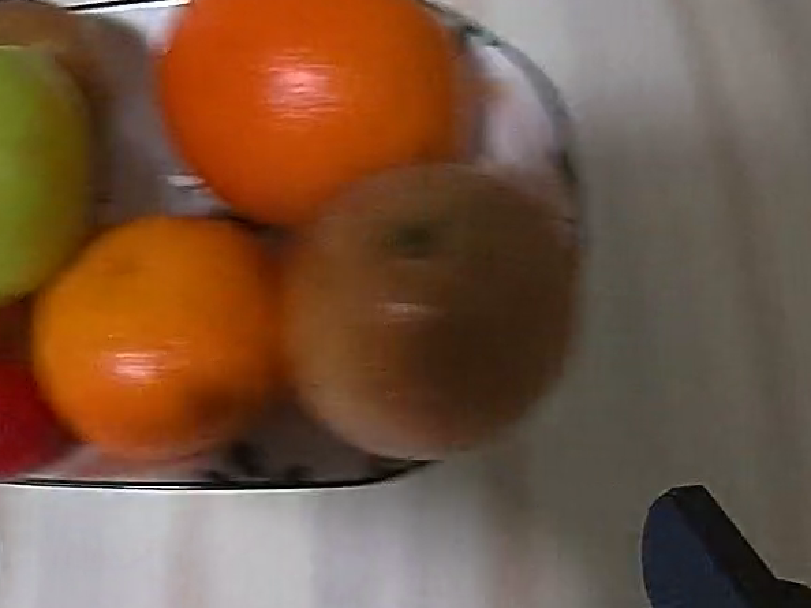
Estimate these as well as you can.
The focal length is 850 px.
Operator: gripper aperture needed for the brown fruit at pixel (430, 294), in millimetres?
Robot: 56 mm, roughly.
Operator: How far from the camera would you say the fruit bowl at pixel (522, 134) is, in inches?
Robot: 9.2 in.
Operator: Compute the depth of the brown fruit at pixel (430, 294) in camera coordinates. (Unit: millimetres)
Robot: Estimated at 149 mm.
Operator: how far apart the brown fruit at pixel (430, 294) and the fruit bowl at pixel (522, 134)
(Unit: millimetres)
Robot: My estimate is 101 mm.
